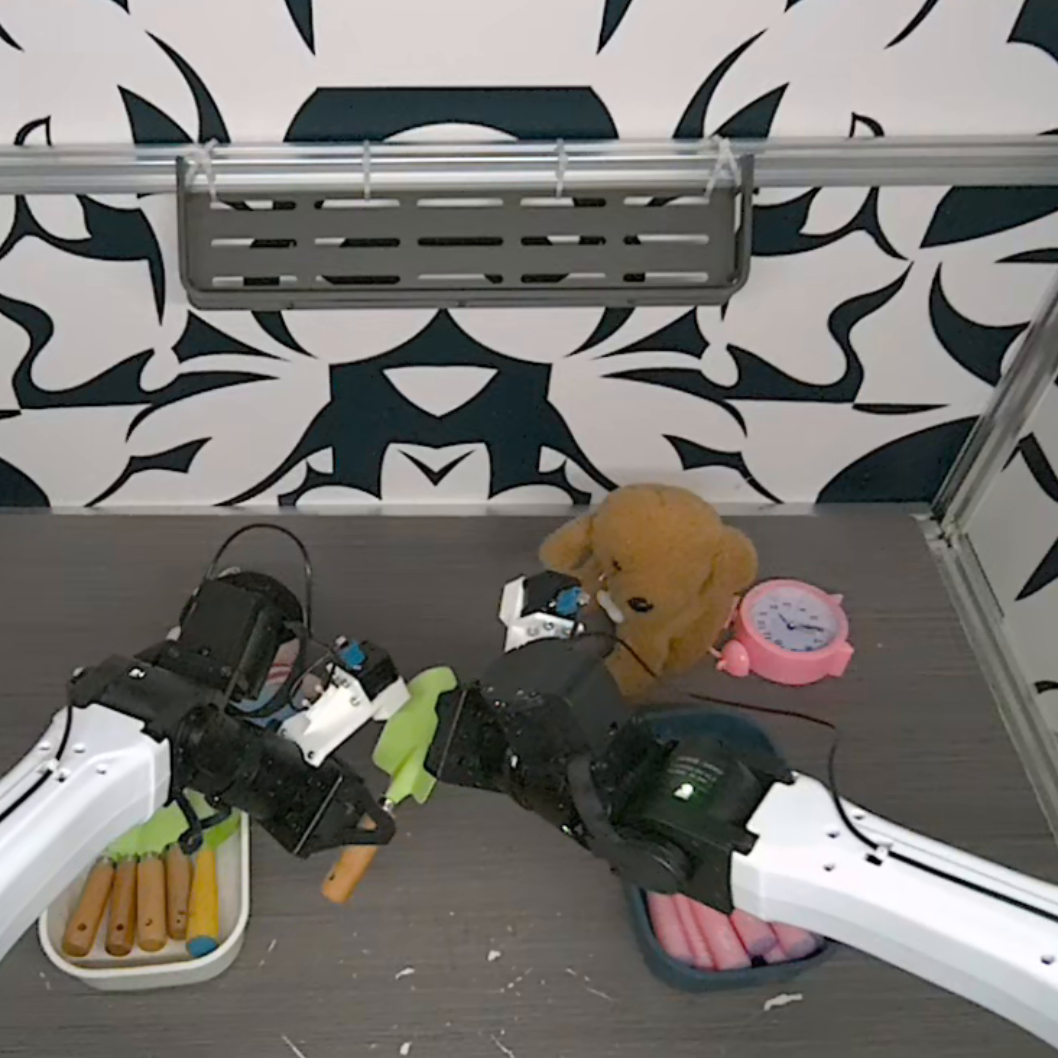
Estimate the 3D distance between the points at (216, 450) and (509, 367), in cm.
33.0
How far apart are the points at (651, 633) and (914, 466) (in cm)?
41.6
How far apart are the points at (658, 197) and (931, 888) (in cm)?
70.7
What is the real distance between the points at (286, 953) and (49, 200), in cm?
69.8
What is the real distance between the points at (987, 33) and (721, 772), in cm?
70.7
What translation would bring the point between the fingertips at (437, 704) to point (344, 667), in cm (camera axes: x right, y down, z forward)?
-6.6, -2.9, -3.7
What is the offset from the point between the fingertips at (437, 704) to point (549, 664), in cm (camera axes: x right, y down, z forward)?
5.2, -3.7, -21.0
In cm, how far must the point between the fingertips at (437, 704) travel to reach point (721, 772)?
26.8
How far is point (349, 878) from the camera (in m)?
0.813
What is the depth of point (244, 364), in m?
1.132
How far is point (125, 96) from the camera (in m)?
0.914
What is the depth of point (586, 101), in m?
0.919
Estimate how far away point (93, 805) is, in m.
0.543
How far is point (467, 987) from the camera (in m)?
0.894
